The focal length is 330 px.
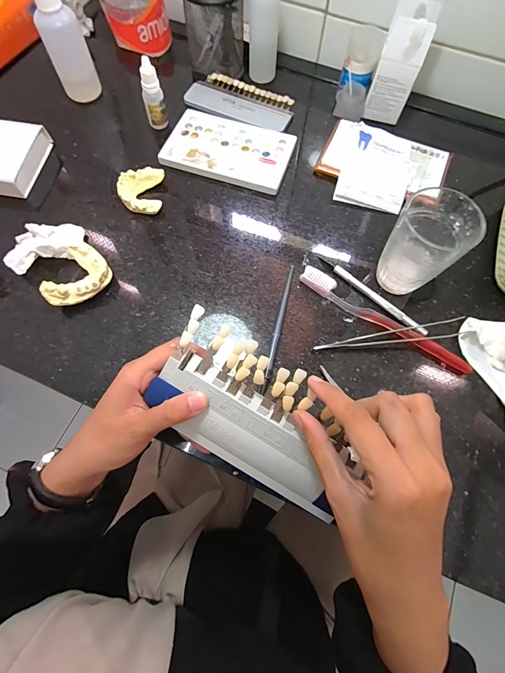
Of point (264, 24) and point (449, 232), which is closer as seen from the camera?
point (449, 232)

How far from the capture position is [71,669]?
19.7 centimetres

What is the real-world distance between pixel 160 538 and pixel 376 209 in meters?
0.48

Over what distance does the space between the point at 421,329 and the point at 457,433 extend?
10.3 centimetres

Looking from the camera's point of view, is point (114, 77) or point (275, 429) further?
point (114, 77)

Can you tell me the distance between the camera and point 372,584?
7.33 inches

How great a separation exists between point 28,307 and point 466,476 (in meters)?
0.45

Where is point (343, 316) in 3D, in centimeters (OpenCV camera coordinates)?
(9.6, -2.1, 34.4)

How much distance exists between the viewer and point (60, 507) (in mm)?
261

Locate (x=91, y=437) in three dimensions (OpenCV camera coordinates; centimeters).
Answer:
(-12.0, 7.6, 24.4)

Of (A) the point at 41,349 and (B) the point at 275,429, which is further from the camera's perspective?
(A) the point at 41,349

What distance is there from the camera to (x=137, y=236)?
1.226ft

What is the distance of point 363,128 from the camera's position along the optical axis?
40.1cm

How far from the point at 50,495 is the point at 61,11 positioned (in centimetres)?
51.3

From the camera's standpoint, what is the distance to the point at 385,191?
39.3 cm

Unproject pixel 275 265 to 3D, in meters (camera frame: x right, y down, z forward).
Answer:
(0.026, -0.080, 0.365)

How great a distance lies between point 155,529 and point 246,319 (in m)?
0.30

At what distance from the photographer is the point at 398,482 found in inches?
6.58

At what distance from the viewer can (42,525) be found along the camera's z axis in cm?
24.7

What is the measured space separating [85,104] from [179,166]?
0.590 ft

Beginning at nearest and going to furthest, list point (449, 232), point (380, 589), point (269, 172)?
point (380, 589) < point (449, 232) < point (269, 172)

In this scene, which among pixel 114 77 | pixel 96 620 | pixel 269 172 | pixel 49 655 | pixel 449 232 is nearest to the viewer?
pixel 49 655

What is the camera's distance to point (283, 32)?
1.670ft
